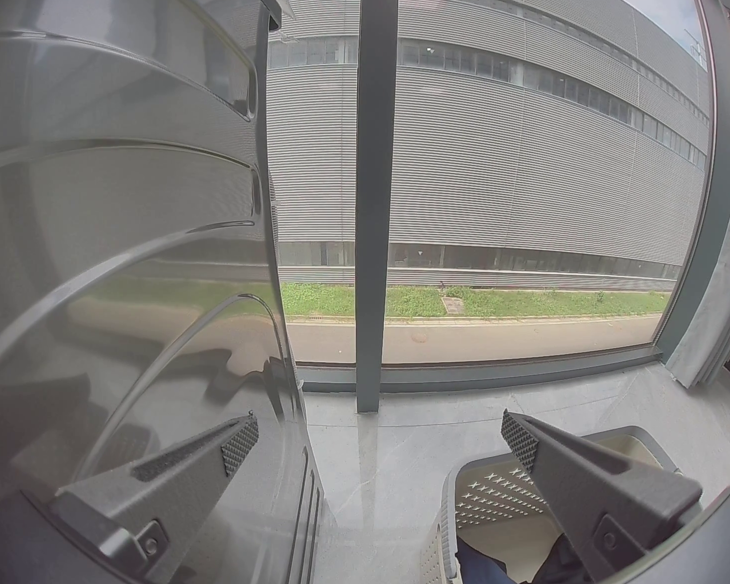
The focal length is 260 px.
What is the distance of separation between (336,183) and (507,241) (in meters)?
0.502

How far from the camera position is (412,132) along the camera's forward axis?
562 millimetres

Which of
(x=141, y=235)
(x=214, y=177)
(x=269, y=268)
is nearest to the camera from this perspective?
(x=141, y=235)

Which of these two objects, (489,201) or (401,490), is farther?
(489,201)

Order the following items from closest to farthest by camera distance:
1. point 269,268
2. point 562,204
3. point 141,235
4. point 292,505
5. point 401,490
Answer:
point 141,235
point 269,268
point 292,505
point 401,490
point 562,204

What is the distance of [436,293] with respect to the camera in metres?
0.760

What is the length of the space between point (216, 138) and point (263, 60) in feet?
0.369

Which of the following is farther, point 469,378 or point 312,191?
point 469,378

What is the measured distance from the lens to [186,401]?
0.388 ft

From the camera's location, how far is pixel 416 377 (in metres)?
0.827

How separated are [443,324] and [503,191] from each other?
17.34 inches

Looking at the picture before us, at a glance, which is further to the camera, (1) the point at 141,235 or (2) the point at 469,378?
(2) the point at 469,378

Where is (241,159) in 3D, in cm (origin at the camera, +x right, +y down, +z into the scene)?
(-9.3, -9.9, 17.1)

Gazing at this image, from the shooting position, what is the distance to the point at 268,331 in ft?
0.793

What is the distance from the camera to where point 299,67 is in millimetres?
466

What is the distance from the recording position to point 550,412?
69.9 cm

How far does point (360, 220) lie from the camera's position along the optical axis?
0.503m

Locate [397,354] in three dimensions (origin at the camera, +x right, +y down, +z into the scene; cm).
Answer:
(11.1, 21.2, 86.4)

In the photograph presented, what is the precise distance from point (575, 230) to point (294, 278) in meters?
0.874

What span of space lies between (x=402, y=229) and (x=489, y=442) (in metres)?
0.651

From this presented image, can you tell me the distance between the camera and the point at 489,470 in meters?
0.289

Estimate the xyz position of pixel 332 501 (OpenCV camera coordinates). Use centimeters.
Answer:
(-7.9, 49.1, 50.7)

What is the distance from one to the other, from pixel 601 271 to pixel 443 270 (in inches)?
24.34
